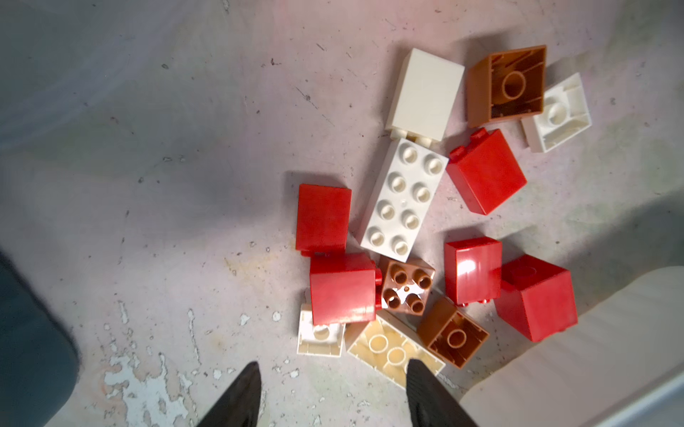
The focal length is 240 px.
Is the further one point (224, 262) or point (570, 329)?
point (570, 329)

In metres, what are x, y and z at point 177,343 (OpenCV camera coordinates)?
(-0.113, 0.078, 0.172)

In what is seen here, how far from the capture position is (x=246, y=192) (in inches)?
6.03

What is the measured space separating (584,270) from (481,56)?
16.9 centimetres

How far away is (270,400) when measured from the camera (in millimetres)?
188

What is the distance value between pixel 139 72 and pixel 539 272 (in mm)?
269

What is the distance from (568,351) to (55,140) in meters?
0.357

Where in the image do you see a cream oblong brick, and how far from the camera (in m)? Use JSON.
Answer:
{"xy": [384, 351], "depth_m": 0.164}

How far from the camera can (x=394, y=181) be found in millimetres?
138

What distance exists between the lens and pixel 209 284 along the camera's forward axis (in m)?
0.165

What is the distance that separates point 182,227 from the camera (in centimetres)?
15.5

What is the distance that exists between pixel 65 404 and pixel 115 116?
18.3cm

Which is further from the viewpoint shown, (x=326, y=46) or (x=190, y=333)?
(x=190, y=333)

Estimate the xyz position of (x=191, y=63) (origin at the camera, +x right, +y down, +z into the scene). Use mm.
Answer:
(-81, -88, 135)

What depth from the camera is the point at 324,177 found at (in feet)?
0.507

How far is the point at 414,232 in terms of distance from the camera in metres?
0.149

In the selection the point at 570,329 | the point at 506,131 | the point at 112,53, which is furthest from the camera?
the point at 570,329

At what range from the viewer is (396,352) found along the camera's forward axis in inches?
6.50
